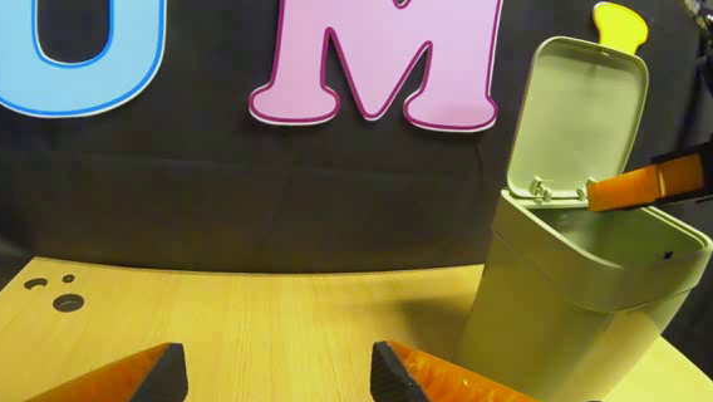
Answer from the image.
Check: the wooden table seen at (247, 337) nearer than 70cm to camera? Yes
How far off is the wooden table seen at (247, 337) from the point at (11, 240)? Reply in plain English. approx 45.7cm
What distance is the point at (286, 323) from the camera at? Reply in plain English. Roughly 56.2cm.
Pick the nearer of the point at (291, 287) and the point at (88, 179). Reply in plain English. The point at (88, 179) sits closer.
